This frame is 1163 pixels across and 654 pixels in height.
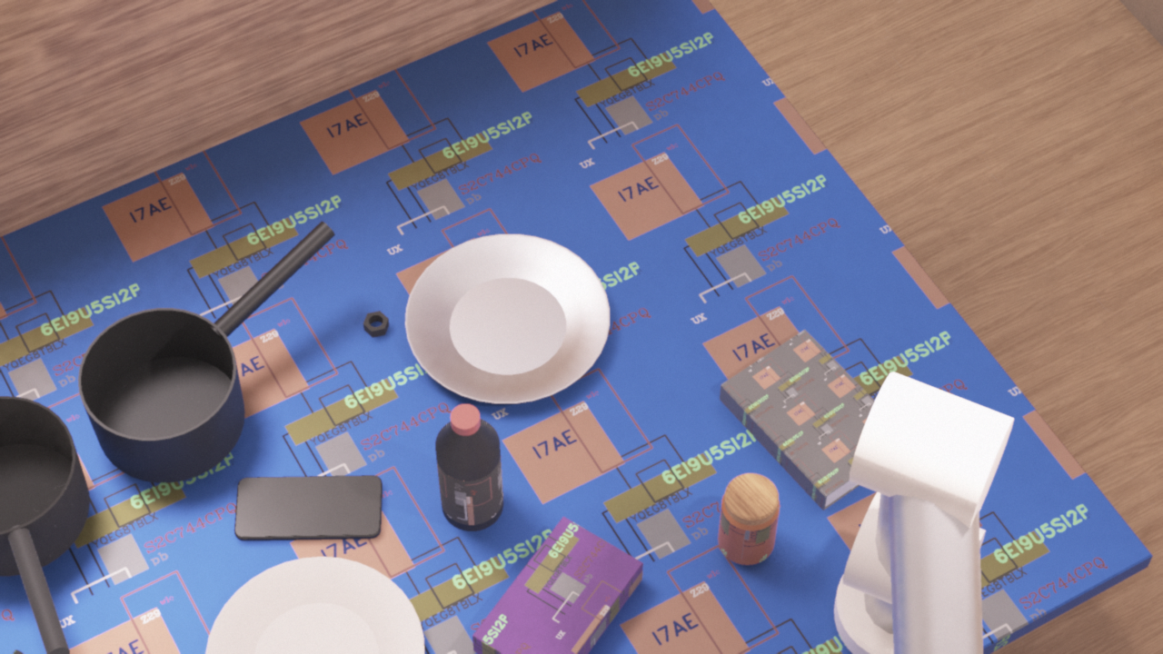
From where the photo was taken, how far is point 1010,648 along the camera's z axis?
9.955 feet

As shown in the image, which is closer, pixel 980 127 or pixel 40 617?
pixel 40 617

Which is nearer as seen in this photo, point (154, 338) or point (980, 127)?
point (154, 338)

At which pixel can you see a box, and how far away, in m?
[561,597], 2.311 m

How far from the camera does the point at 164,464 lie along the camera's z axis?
2.395m

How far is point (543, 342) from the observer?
8.290 feet

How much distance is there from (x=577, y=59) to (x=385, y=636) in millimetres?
818

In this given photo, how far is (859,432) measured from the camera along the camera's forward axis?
242.8 centimetres

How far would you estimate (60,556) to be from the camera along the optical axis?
238.0cm

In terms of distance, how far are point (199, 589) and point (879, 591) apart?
71.7 centimetres

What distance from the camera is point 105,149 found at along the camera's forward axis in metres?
2.595

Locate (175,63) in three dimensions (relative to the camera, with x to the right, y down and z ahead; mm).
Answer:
(-464, -302, 2546)

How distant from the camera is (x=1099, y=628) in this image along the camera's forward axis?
305.1cm

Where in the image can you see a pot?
(175, 381)

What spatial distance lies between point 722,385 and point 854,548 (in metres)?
0.330

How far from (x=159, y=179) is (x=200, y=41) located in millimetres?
206

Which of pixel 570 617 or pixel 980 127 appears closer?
pixel 570 617

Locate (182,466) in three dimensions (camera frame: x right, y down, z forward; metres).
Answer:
(-0.432, 0.151, 2.406)

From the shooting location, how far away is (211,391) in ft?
8.172
